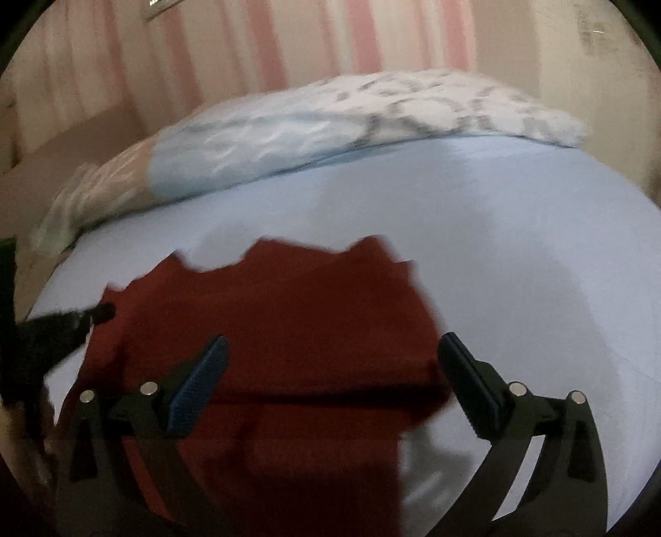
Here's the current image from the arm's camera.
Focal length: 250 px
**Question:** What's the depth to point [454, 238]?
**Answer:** I'd estimate 10.4 in.

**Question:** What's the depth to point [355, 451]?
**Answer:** I'd estimate 4.8 in.

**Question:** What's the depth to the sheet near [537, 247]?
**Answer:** I'd estimate 8.9 in.

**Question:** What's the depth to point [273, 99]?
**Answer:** I'd estimate 22.4 in.

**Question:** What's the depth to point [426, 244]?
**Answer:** I'd estimate 10.5 in.

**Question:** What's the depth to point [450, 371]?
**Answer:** I'd estimate 3.7 in.

